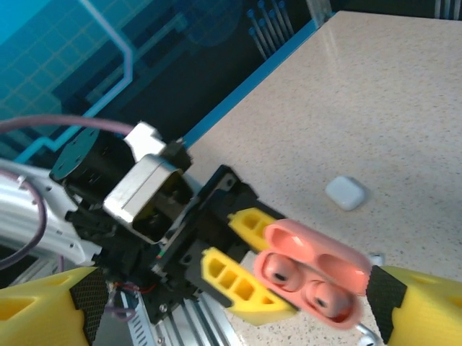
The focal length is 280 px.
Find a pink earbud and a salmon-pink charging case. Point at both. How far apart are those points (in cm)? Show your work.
Pink earbud: pixel (281, 270), depth ≈ 15.2 cm
Salmon-pink charging case: pixel (316, 273), depth ≈ 14.8 cm
Difference in the image plane ≈ 1.8 cm
Depth difference = 15.2 - 14.8 = 0.4 cm
Straight-line distance = sqrt(difference in the image plane^2 + depth difference^2) = sqrt(1.8^2 + 0.4^2) = 1.8 cm
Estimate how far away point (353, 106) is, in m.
0.56
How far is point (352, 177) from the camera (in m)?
0.47
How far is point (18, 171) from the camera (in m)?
0.30
